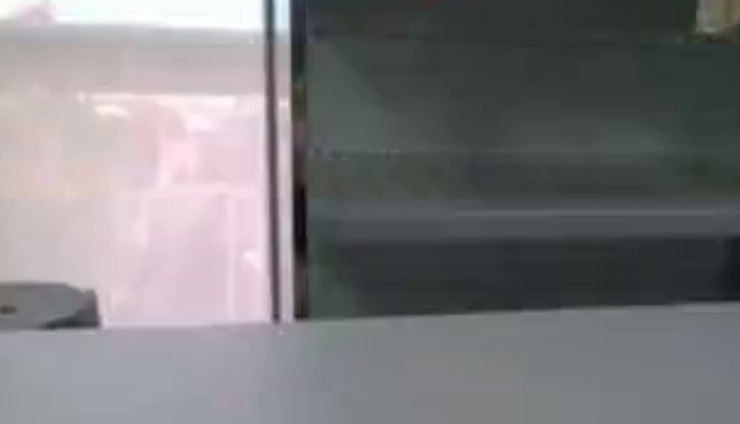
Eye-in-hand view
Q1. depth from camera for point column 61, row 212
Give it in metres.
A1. Its depth is about 1.587 metres.

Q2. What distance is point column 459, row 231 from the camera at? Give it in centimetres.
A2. The depth is 109.5 centimetres.

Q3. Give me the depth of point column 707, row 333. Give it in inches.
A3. That's 20.6 inches.

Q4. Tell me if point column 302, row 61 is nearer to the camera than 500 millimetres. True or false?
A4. false

